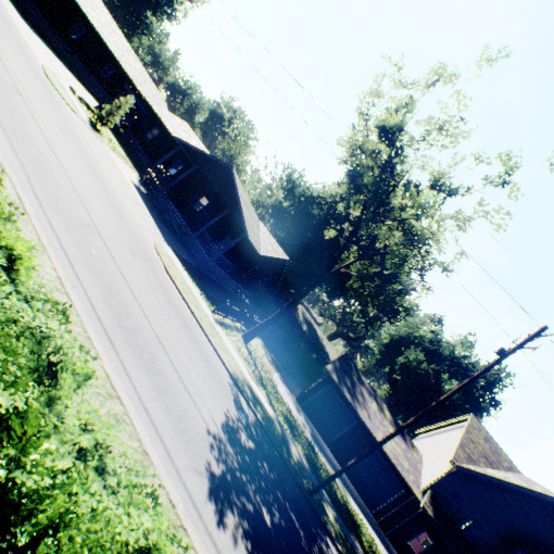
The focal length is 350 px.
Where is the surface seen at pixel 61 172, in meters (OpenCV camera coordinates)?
(-8.09, -3.93, 12.72)

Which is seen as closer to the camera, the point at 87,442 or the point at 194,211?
the point at 87,442

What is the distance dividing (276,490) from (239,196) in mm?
20183

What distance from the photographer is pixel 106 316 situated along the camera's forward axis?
8.95 m

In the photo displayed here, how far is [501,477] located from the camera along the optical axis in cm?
2495

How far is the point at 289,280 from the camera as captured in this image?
54.8 metres

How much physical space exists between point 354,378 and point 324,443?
20.1 feet

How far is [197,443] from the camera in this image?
895cm

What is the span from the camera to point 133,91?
123 ft

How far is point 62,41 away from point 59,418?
44248 mm

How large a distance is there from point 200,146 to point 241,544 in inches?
1520

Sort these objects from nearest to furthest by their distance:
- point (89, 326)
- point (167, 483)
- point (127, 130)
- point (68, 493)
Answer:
point (68, 493)
point (167, 483)
point (89, 326)
point (127, 130)

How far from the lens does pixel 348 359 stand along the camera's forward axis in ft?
106

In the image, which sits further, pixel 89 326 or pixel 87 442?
pixel 89 326

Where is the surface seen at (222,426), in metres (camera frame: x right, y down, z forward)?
(-1.78, 4.81, 11.13)

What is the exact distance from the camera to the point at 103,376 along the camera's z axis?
7.00 metres

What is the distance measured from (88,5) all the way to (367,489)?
49.8 metres

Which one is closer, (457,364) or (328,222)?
(328,222)

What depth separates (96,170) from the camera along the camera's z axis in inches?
691

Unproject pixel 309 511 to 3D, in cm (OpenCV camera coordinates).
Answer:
(122, 908, 1353)

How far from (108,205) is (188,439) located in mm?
11305

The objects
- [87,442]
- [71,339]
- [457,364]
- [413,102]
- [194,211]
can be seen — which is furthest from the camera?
[457,364]

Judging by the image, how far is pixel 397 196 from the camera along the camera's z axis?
25480mm
